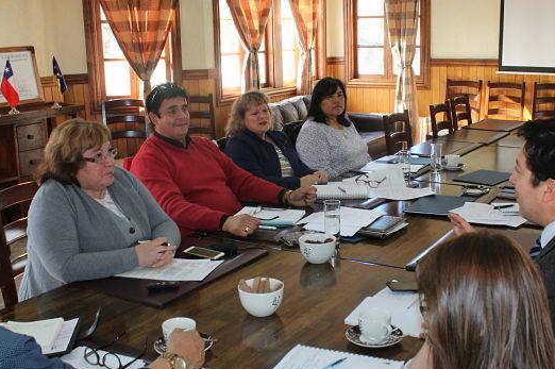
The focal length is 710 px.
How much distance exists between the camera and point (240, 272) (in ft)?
7.13

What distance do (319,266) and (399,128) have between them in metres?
2.94

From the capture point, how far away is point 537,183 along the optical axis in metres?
1.76

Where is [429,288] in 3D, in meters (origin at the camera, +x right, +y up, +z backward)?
(0.24, -0.17, -1.11)

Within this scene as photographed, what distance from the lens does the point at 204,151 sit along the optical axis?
10.7ft

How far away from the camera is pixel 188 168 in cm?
313

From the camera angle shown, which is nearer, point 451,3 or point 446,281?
point 446,281

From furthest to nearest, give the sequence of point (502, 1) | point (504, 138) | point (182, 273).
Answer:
point (502, 1)
point (504, 138)
point (182, 273)

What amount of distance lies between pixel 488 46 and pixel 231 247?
19.3ft

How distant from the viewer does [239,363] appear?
1.59 metres

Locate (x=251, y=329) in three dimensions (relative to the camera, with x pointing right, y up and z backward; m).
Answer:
(-0.06, -0.36, -1.76)

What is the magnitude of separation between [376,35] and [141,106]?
10.6ft

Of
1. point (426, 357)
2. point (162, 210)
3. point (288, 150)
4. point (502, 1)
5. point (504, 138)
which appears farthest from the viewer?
point (502, 1)

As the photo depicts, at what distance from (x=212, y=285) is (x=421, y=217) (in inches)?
42.0

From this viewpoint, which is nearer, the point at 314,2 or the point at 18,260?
the point at 18,260

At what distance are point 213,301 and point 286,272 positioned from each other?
30cm

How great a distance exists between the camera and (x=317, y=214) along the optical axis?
2.82m

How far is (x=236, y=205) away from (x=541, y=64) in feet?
16.8

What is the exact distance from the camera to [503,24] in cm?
734

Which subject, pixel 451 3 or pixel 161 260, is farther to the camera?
pixel 451 3

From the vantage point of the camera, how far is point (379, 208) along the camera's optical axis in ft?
9.55

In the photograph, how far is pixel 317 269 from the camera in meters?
2.19

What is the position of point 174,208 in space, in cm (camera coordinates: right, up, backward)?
(-41, -10, -286)
